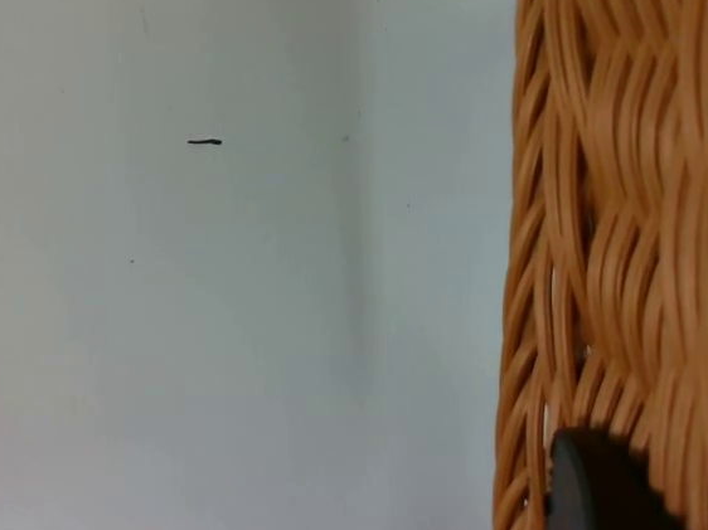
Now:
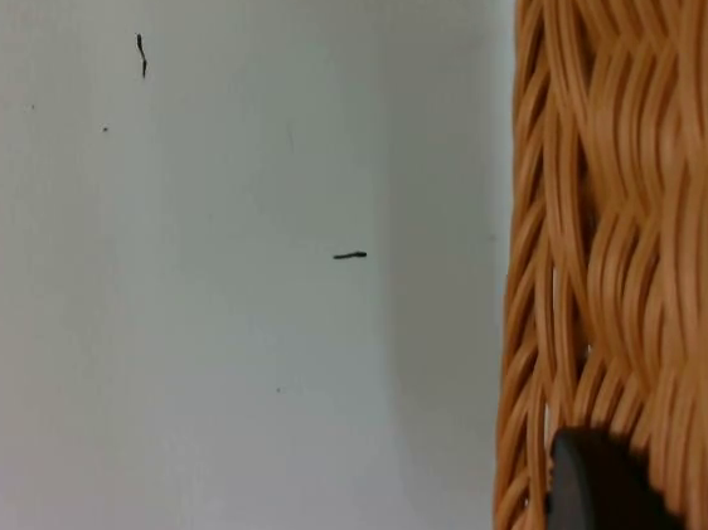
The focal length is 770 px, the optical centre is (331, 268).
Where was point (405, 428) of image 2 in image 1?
[258, 311]
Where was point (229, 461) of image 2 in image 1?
[85, 329]
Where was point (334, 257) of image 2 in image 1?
[188, 142]
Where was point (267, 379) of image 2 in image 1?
[123, 256]
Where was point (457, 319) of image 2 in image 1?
[310, 214]
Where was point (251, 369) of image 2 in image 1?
[106, 245]
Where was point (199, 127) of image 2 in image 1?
[54, 12]
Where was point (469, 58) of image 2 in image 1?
out of view
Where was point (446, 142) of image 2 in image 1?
[299, 49]
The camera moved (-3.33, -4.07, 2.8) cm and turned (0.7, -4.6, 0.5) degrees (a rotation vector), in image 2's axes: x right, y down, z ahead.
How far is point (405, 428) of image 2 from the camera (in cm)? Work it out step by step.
In image 1: (258, 311)
Lens distortion: small
Corrected for the turn = (258, 311) rotated by (-0.7, 4.6, -0.5) degrees = (320, 321)
Parallax in y = 321 − 428 = -107 px
Pixels from centre = 321 − 268 = 53 px
Depth = (focal length × move down − pixels from centre × move ahead) / parallax = (770 × (-4.07) − 53 × 2.8) / (-107) = (-3133.9 − 148.4) / (-107) = -3282.3 / (-107) = 30.7 cm
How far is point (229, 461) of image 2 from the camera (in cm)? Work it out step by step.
In image 1: (85, 329)
Lens distortion: small
Corrected for the turn = (85, 329) rotated by (-0.7, 4.6, -0.5) degrees = (152, 339)
Parallax in y = 339 − 461 = -122 px
Pixels from centre = 339 − 268 = 71 px
Depth = (focal length × move down − pixels from centre × move ahead) / parallax = (770 × (-4.07) − 71 × 2.8) / (-122) = (-3133.9 − 198.8) / (-122) = -3332.7 / (-122) = 27.3 cm
